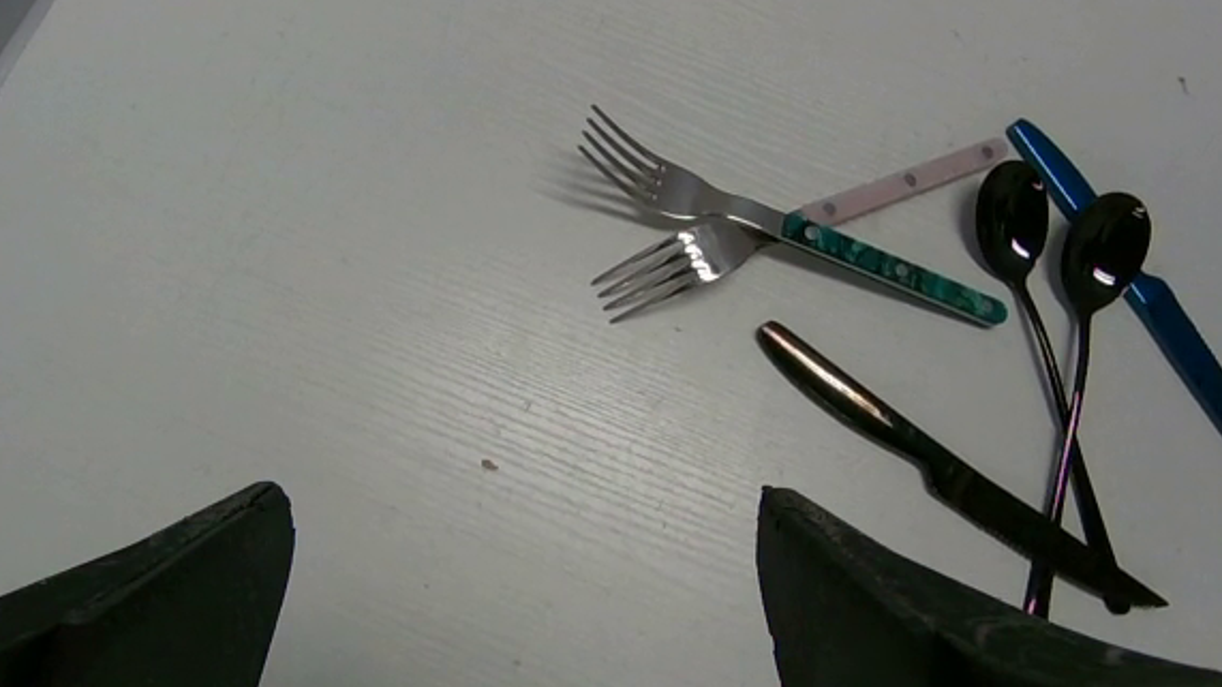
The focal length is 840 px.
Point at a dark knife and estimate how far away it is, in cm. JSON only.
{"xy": [955, 480], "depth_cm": 36.5}
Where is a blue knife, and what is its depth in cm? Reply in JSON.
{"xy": [1150, 294], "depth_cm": 39.6}
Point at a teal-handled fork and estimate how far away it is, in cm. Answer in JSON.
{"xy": [664, 187], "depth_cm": 37.2}
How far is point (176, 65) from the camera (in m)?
0.36
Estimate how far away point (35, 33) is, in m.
0.36
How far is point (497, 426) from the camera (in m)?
0.35
